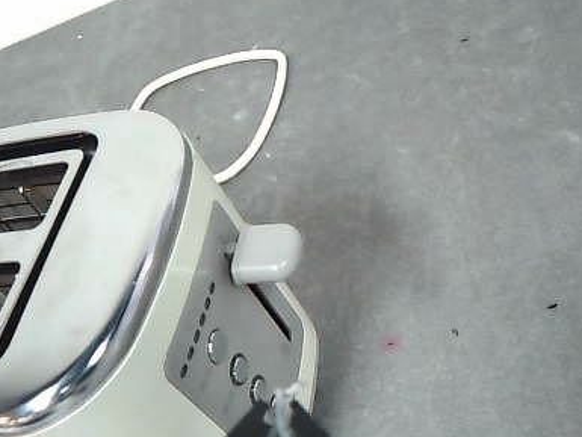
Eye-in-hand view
If I wanted my jaws lined up with the button at (x=238, y=366), how far would I slide sideways?

22 millimeters left

With a tolerance of 50 millimeters, is the gripper pointed at the toaster at (x=43, y=313)? Answer yes or no.

no

Along the line the hand is pointing, how far ahead of the fingertips does the button at (x=238, y=366) lie?

roughly 146 millimeters

